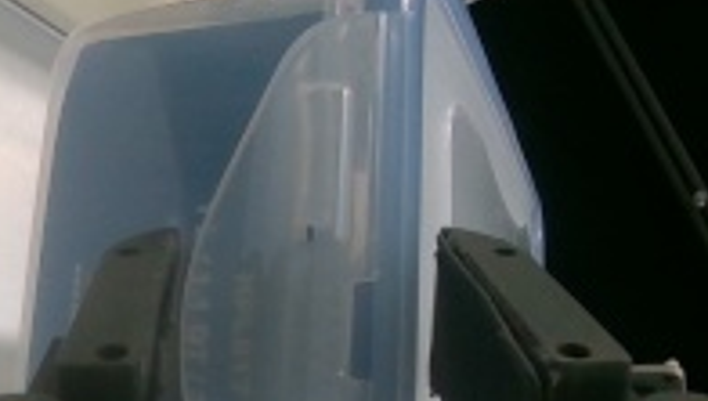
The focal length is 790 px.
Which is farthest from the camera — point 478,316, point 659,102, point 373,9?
point 659,102

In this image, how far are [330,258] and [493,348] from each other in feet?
0.074

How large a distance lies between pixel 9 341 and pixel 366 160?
0.166 meters

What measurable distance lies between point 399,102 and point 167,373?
1.80 inches

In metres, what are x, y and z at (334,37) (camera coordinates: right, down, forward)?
(-0.003, -0.023, 0.112)

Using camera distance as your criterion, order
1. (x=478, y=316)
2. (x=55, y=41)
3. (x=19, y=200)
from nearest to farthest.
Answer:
(x=478, y=316) → (x=19, y=200) → (x=55, y=41)

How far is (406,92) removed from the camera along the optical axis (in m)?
0.106

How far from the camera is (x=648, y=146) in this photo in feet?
4.318

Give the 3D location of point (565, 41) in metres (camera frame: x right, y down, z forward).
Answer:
(0.341, -0.260, 1.376)

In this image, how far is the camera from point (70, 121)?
0.496 ft

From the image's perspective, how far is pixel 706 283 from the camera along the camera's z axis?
1.262 m

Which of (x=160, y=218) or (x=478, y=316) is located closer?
(x=478, y=316)

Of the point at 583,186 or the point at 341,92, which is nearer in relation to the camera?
the point at 341,92

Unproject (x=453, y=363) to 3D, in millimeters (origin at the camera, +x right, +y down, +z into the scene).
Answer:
(12, 20, 96)

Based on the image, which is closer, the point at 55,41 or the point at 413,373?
the point at 413,373

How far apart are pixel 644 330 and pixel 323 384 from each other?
1.277 meters

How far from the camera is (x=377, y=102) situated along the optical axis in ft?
0.339

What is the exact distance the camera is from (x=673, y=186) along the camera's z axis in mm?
1293

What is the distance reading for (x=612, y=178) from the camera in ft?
4.346

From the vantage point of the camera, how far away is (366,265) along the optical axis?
9.6cm

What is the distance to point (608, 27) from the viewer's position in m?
1.349

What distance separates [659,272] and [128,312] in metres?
1.301
